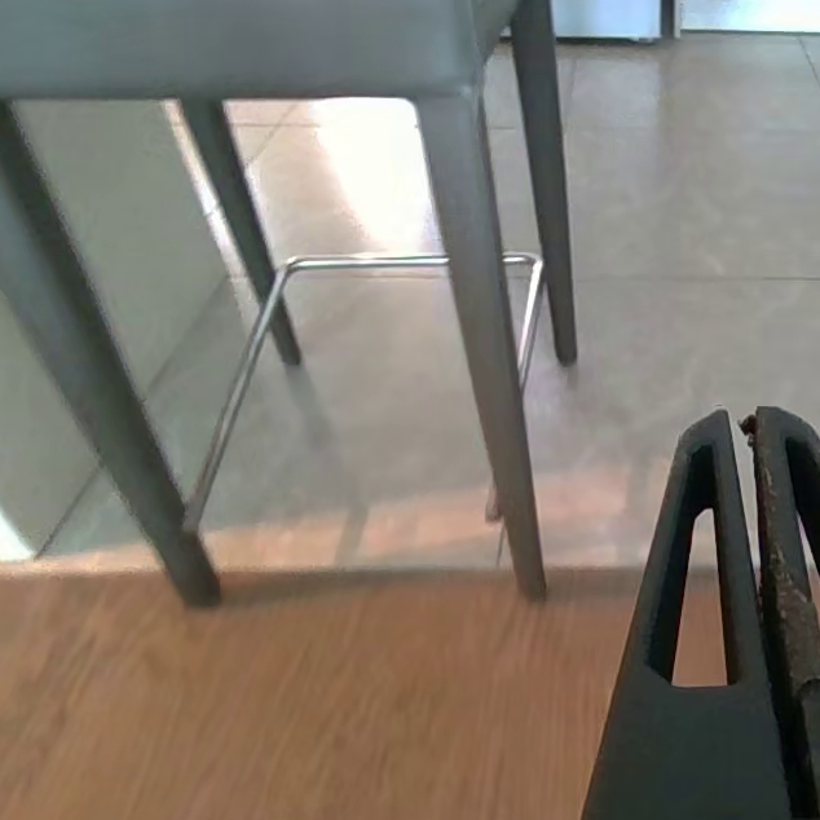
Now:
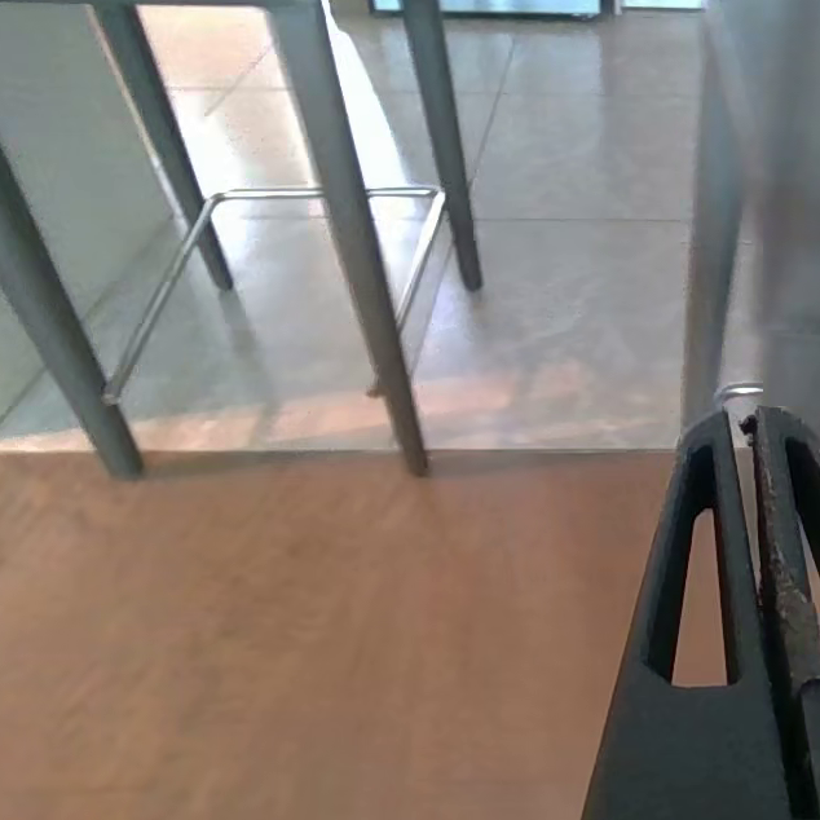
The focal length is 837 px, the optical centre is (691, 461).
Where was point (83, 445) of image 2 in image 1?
[149, 563]
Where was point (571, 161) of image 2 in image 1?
[651, 207]
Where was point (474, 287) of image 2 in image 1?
[567, 361]
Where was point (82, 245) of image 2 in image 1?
[136, 320]
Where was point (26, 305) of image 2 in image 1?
[99, 433]
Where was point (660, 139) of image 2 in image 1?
[743, 181]
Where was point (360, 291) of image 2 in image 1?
[491, 414]
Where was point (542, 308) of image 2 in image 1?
[645, 386]
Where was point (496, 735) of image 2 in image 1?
out of view
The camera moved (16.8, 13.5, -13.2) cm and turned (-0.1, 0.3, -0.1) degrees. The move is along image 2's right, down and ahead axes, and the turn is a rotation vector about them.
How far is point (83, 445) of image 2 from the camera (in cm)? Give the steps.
Same point in image 1: (149, 563)
Lens distortion: too large to triangulate
Depth by eye ≈ 107.9 cm
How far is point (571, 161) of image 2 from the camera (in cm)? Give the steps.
Same point in image 1: (651, 207)
Lens distortion: small
Corrected for the turn = (651, 207) rotated by (0.1, -0.3, 0.1) degrees = (647, 205)
Shift in x = 647 - 571 = 76 px
Pixels from centre = 647 - 691 = -44 px
Depth = (focal length * move right - pixels from centre * move ahead) / shift = (837 * 16.8 - (-44) * (-13.2)) / 76 = (14061.6 - 580.8) / 76 = 13480.8 / 76 = 177.4 cm
